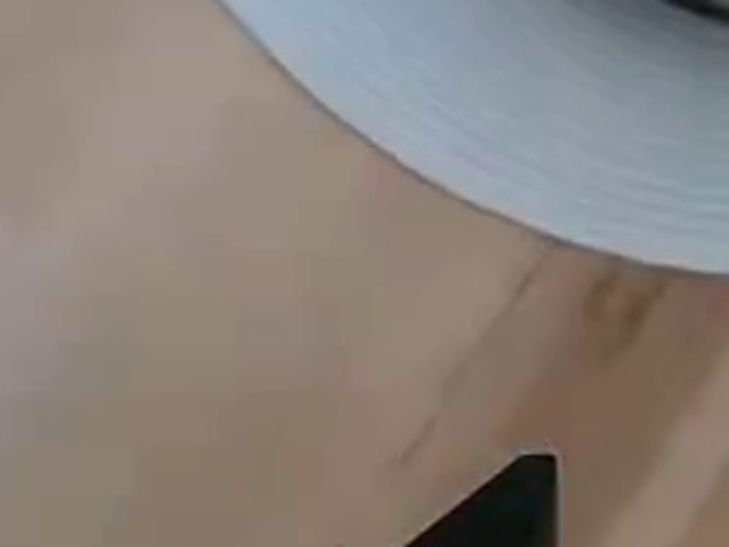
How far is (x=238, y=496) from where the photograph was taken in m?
0.252

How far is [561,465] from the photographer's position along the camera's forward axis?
264 millimetres

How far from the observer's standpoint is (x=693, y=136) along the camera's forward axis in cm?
27.5

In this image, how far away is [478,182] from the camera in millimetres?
266

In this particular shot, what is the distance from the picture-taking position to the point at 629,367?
26.9 cm

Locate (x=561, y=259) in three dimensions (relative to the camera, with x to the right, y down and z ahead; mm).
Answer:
(54, -4, 269)

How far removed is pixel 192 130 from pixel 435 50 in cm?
6.4

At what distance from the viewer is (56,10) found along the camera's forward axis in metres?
0.257

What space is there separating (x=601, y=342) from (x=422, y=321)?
0.164ft

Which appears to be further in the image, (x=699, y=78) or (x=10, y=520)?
(x=699, y=78)

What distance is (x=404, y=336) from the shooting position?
26.1 centimetres

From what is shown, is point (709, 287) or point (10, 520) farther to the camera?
point (709, 287)

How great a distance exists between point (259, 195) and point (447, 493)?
0.291 ft

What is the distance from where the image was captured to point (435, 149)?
0.265m

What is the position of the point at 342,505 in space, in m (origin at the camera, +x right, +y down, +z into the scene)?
(-0.004, 0.058, 0.255)

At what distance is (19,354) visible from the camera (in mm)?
249

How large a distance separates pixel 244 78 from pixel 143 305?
0.061 m

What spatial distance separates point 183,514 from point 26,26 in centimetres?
11.9

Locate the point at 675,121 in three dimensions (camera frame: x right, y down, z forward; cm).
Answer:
(8.8, -4.4, 27.5)

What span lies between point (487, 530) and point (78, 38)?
0.673ft
